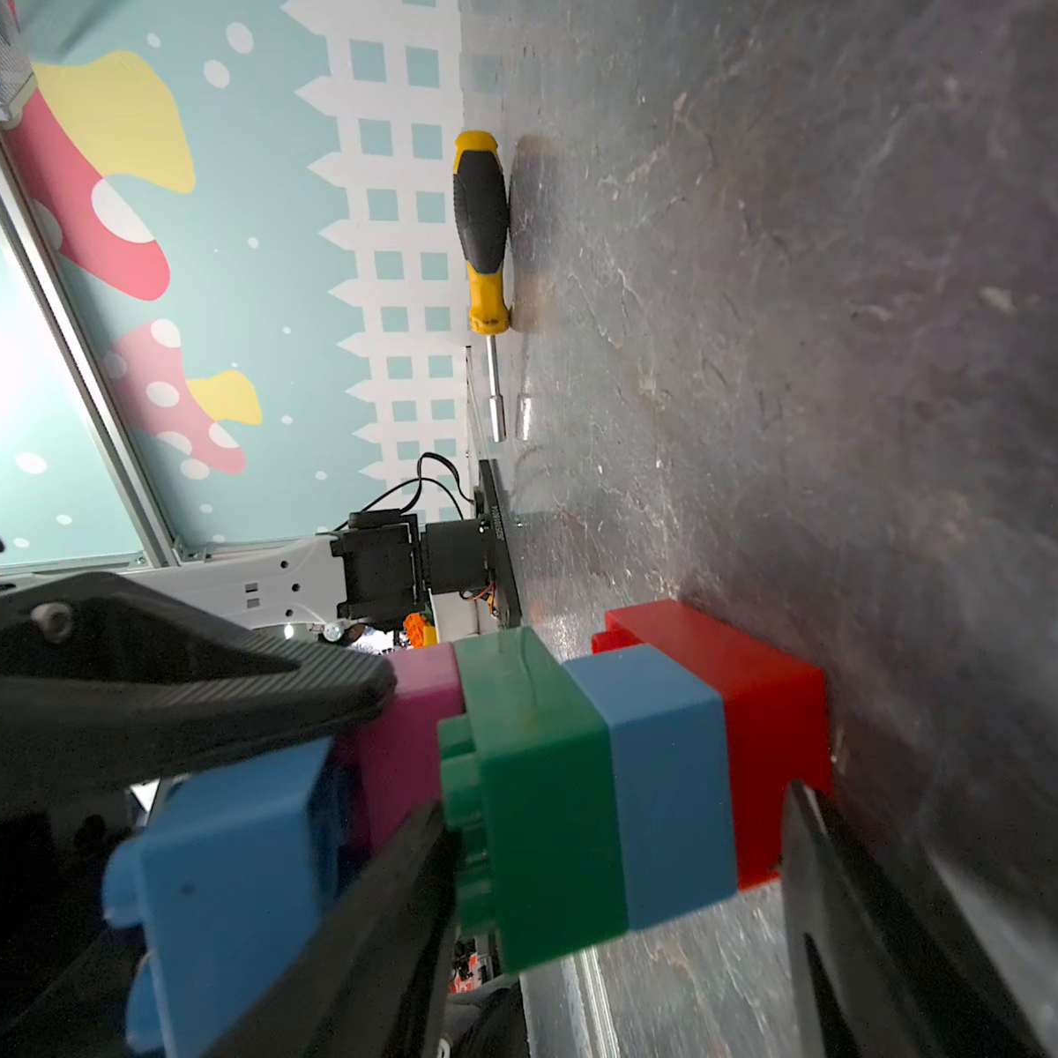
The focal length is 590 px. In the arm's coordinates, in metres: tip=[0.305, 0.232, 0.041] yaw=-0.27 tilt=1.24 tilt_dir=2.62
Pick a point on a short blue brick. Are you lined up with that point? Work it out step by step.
Short blue brick: pixel (666, 779)
Where the gripper would land if it went straight down: (614, 849)
Offset right in the image ≈ 0.001 m
Offset up in the image ≈ 0.012 m
Image right, in the arm's axes = (cos(yaw), sin(yaw)) = (cos(-0.27), sin(-0.27)) = (0.964, -0.267)
Image up, in the arm's axes = (-sin(yaw), cos(yaw)) = (0.267, 0.964)
Move = offset right * image right + offset up * image up = 0.001 * (0.964, -0.267) + 0.012 * (0.267, 0.964) = (0.004, 0.011) m
Target = tip + move = (0.305, 0.232) + (0.004, 0.011) = (0.309, 0.243) m
Distance to move = sqrt(0.004^2 + 0.011^2) = 0.012 m
Lined up (within 0.02 m)? 0.012 < 0.02, so yes
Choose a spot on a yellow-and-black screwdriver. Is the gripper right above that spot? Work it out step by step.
Yellow-and-black screwdriver: pixel (481, 227)
Where the gripper would land if it went straight down: (614, 849)
Offset right in the image ≈ -0.306 m
Offset up in the image ≈ 0.146 m
Image right, in the arm's axes = (cos(yaw), sin(yaw)) = (cos(-0.27), sin(-0.27)) = (0.964, -0.267)
Image up, in the arm's axes = (-sin(yaw), cos(yaw)) = (0.267, 0.964)
Move = offset right * image right + offset up * image up = -0.306 * (0.964, -0.267) + 0.146 * (0.267, 0.964) = (-0.256, 0.222) m
Target = tip + move = (0.305, 0.232) + (-0.256, 0.222) = (0.049, 0.454) m
Distance to move = sqrt((-0.256)^2 + 0.222^2) = 0.339 m
Lined up (within 0.02 m)? 0.339 >= 0.02, so no
